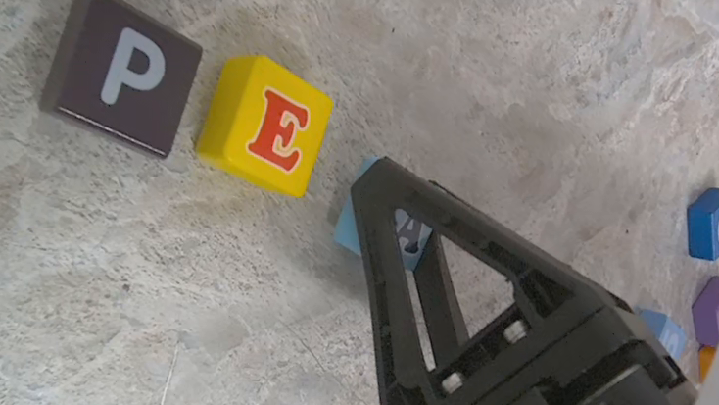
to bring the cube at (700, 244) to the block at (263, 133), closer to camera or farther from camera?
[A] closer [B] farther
[A]
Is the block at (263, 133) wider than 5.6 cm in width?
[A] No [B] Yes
[A]
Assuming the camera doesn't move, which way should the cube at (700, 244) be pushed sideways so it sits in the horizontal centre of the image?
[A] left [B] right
[A]
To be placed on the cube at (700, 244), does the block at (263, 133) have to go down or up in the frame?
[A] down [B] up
[A]
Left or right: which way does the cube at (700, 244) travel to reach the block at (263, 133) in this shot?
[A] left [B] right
[A]
